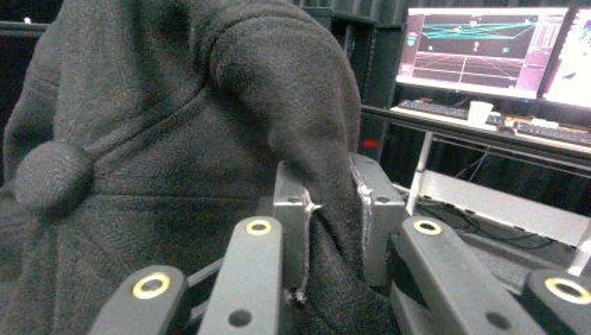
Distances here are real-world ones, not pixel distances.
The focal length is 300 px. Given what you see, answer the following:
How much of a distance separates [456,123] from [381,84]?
31.93 inches

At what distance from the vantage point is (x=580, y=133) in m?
1.169

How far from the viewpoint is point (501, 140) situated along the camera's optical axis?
95.8 centimetres

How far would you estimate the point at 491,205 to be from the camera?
1560 millimetres

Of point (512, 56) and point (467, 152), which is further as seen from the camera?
point (467, 152)

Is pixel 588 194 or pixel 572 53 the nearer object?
pixel 572 53

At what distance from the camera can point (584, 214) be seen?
1.457m

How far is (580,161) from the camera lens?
84.4 centimetres

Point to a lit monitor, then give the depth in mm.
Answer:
[481,48], 1327 mm

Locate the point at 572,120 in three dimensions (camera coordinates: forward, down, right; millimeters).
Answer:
(1287, -198, 1185)

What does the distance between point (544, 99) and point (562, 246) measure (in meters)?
1.055

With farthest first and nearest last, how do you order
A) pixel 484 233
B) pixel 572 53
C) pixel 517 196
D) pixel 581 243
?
1. pixel 484 233
2. pixel 517 196
3. pixel 581 243
4. pixel 572 53

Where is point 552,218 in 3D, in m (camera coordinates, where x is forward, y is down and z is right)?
(1.414, 0.242, 1.212)

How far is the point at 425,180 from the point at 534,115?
1.907 ft

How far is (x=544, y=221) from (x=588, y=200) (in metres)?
0.227

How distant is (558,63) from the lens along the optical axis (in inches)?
47.26

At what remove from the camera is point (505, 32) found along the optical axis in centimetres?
126.3

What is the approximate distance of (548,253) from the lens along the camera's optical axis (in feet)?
5.641
